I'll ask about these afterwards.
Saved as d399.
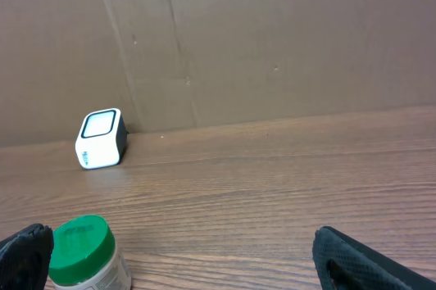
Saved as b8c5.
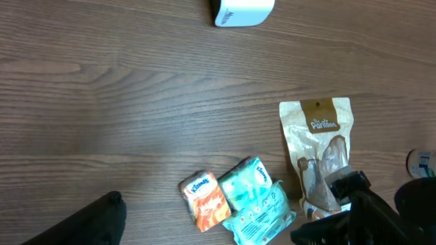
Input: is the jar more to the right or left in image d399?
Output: Left.
